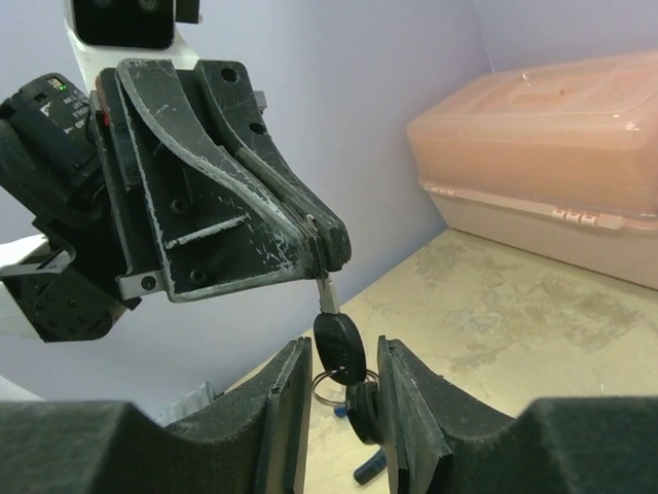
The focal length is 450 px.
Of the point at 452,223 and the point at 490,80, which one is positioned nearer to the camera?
the point at 490,80

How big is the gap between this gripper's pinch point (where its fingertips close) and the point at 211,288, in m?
0.060

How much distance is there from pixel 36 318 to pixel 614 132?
50.4 cm

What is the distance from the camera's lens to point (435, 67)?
2.496 feet

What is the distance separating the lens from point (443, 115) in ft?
2.225

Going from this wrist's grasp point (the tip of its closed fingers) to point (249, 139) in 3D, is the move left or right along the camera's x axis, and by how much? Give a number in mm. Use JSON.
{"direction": "left", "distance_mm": 37}

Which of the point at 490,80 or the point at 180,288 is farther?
the point at 490,80

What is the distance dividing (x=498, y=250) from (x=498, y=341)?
19.6 cm

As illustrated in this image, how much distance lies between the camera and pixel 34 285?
0.284 meters

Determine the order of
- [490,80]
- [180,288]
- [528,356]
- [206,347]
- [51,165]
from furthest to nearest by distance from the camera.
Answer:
[206,347] > [490,80] > [528,356] > [51,165] > [180,288]

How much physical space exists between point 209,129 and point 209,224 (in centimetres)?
4.2

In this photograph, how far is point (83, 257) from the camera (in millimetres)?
272

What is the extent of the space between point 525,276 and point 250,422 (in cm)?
62.5

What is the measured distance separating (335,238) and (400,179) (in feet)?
2.225

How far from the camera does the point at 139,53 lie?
0.209m

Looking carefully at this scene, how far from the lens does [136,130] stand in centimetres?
18.0

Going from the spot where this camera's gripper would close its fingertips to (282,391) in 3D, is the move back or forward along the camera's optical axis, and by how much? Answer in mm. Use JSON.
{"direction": "back", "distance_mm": 59}

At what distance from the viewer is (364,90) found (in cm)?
73.2

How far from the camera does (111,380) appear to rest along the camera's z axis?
73.7 cm

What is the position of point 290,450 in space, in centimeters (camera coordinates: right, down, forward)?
(-0.7, 4.0, 8.7)

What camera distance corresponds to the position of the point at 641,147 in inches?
15.70

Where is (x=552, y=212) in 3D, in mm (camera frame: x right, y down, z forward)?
(267, -41, 518)

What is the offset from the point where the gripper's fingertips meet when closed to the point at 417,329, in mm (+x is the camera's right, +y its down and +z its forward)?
(124, 92, 493)

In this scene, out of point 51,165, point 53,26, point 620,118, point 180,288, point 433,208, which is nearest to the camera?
point 180,288

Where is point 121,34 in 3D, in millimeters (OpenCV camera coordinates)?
(-92, -94, 203)

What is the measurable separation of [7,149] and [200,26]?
0.481 metres

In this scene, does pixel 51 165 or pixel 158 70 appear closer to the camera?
pixel 158 70
